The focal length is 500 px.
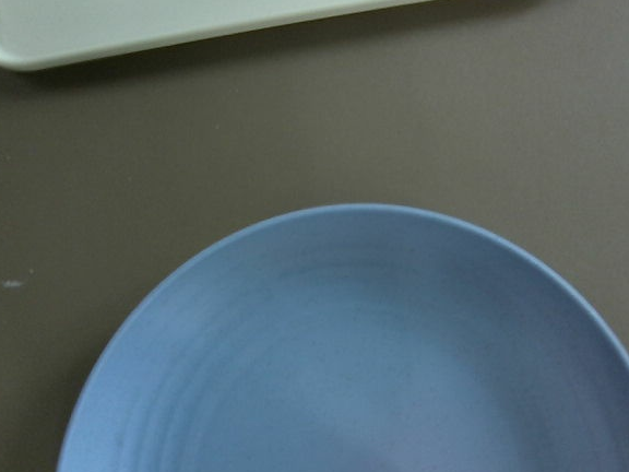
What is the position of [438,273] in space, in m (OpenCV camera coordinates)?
(0.049, 0.015, 0.201)

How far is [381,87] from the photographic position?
227 millimetres

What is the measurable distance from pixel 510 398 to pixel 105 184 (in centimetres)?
19.6

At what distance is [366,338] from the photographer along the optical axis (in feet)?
0.691

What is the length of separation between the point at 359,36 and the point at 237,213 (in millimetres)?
99

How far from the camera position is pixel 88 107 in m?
0.232

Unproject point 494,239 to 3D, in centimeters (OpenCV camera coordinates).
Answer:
(6.7, 0.1, 18.7)

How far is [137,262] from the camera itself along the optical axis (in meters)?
0.222

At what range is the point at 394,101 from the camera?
0.743ft

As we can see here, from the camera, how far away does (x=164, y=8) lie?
23.5cm

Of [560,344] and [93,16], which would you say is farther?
[93,16]

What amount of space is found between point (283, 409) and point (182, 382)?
0.042 m

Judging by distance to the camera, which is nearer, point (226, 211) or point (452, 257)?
point (452, 257)

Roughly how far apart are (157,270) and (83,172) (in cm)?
5.7

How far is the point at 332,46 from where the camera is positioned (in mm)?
231

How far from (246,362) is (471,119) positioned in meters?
0.144

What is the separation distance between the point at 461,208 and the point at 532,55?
78 millimetres

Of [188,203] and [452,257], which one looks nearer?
[452,257]

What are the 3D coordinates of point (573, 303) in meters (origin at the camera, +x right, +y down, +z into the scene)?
(0.096, 0.025, 0.186)

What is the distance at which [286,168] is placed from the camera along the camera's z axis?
0.225 meters

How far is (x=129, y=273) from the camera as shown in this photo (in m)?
0.222
